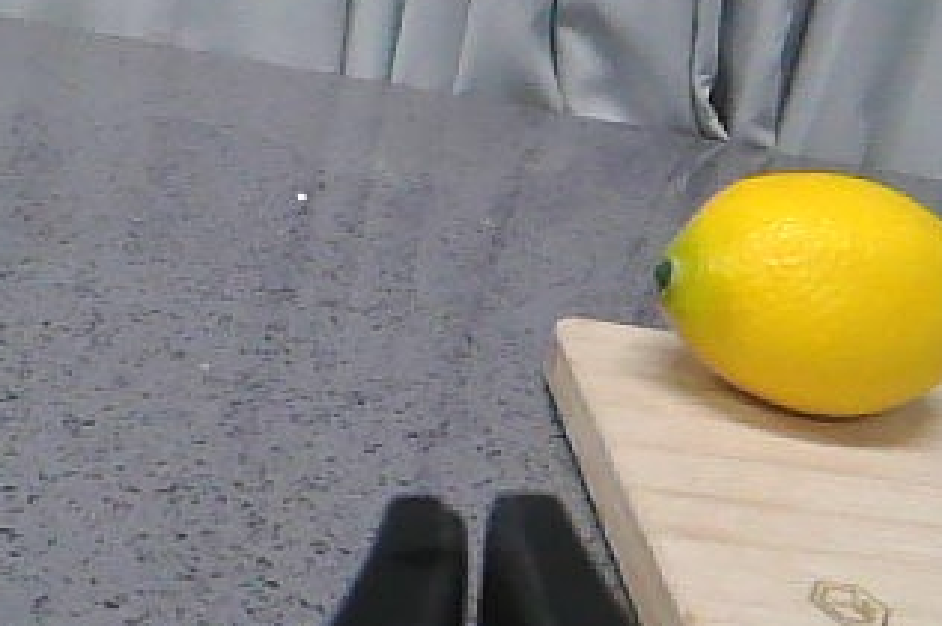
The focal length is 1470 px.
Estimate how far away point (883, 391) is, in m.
0.380
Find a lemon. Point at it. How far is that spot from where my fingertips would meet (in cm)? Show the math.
Where the fingertips would meet: pixel (473, 599), depth ≈ 11.6 cm
Lemon: pixel (818, 287), depth ≈ 36.8 cm
Forward = object depth - fingertip depth = 36.8 - 11.6 = 25.2 cm
Right of the fingertips ≈ 8.5 cm
Down from the fingertips ≈ -0.6 cm
Straight-line distance = √(forward² + right² + down²) = √(25.2² + 8.5² + (-0.6)²) = 26.6 cm
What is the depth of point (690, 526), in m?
0.328
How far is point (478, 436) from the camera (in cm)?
39.1
